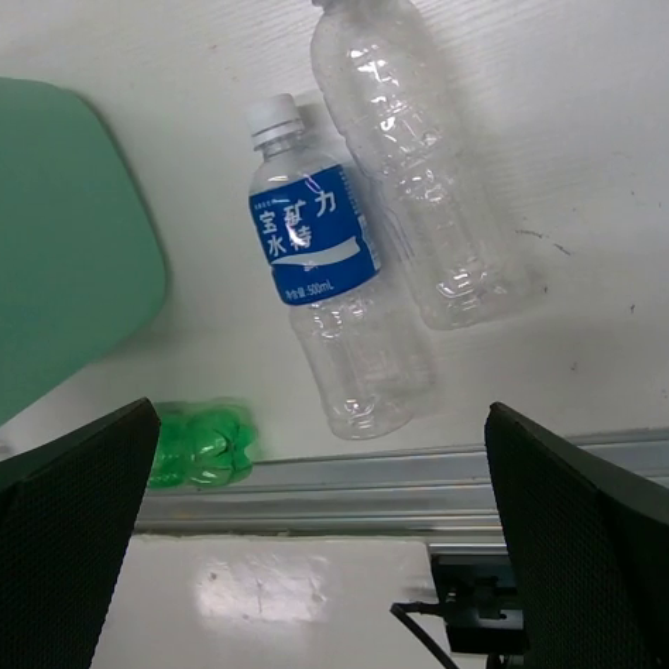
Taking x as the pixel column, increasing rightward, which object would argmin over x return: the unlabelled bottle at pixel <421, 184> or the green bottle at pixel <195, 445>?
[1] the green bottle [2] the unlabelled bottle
1
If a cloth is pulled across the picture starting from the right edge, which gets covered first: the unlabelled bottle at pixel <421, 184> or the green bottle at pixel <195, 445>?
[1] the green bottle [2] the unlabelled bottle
2
